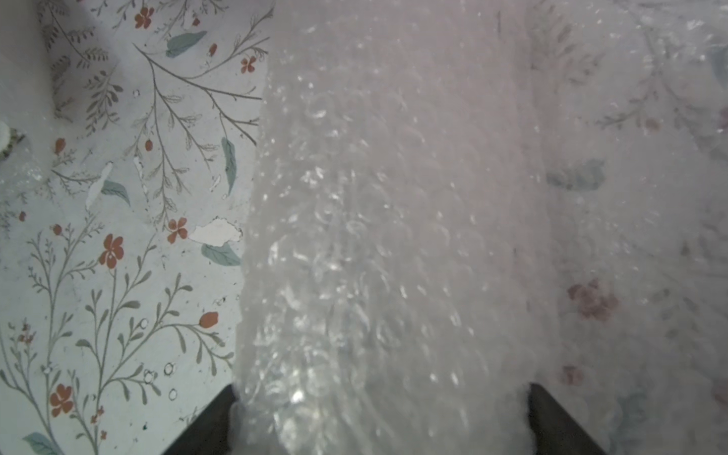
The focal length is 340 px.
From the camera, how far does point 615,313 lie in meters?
0.13

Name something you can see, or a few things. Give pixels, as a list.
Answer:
- bubble-wrap roll [376,178]

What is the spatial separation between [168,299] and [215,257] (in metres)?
0.03

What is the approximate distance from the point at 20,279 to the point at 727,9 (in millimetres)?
414

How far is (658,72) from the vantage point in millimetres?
144

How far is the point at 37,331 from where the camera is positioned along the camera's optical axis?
217mm

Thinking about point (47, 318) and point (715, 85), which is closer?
point (715, 85)

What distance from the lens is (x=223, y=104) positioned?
0.708 feet

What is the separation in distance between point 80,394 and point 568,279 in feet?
0.84

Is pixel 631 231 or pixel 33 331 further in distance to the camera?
pixel 33 331

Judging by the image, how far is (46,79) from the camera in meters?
0.24

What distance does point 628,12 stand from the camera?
0.15 meters

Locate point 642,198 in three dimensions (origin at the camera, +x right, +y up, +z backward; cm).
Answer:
(11.8, 1.2, -13.5)

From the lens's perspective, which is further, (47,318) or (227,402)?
(47,318)

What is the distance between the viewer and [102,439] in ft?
0.62

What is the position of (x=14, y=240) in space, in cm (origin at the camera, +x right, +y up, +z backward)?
(-23.3, -0.7, -24.1)

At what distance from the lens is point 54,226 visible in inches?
9.18

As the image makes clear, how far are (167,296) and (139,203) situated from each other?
62mm
